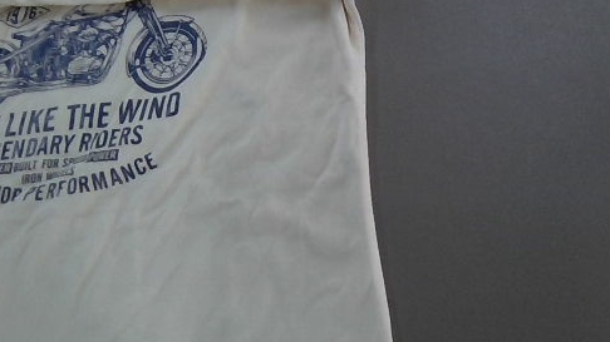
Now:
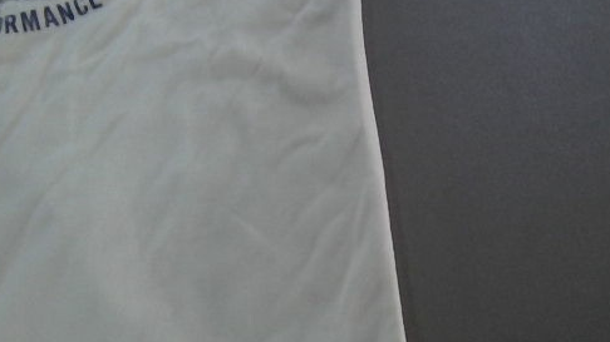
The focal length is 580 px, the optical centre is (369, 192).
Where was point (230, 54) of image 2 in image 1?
[264, 213]
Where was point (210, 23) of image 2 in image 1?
[247, 184]
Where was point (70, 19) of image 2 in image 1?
[132, 178]
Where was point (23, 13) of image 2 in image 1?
[93, 174]
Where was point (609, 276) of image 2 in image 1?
out of view
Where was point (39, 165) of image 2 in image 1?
[113, 309]
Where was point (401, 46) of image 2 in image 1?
[402, 210]
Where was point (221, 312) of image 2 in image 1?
out of view
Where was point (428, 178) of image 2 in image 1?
[425, 325]
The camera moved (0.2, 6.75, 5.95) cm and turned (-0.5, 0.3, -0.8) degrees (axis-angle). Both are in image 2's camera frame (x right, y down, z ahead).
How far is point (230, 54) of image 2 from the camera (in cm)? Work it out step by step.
In image 1: (264, 213)
Lens distortion: small
Corrected for the turn = (264, 213) rotated by (0.5, -0.3, 0.8) degrees = (261, 206)
Disparity in y = 206 - 54 = 152 px
Pixels from centre = 206 - 192 = 14 px
Depth = (focal length * move down - pixels from centre * move ahead) / disparity = (580 * 6.75 - 14 * 5.95) / 152 = (3915 - 83.3) / 152 = 3831.7 / 152 = 25.2 cm
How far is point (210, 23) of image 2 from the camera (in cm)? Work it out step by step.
In image 1: (247, 184)
Lens distortion: small
Corrected for the turn = (247, 184) rotated by (0.5, -0.3, 0.8) degrees = (244, 177)
Disparity in y = 177 - 23 = 154 px
Pixels from centre = 177 - 192 = -15 px
Depth = (focal length * move down - pixels from centre * move ahead) / disparity = (580 * 6.75 - (-15) * 5.95) / 154 = (3915 - (-89.25)) / 154 = 4004.25 / 154 = 26.0 cm
